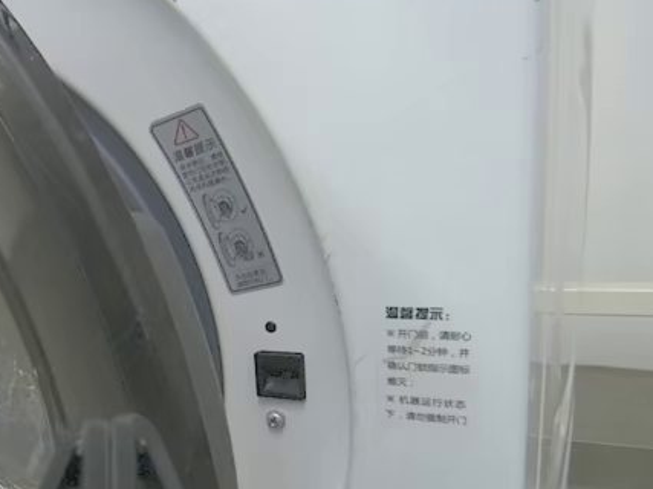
Compute the depth of the point at (272, 95) in camera coordinates. (Unit: inches)

11.5

What's the range from the camera to the point at (225, 170), in inches?

12.5

how far away is the point at (250, 116) from the camera in this shot
(Unit: inches)

12.0

Checking: how far is the point at (615, 121) from my camera right now, in inches?

44.2

How distant is the point at (468, 381) from the point at (289, 178), in inches?

3.9

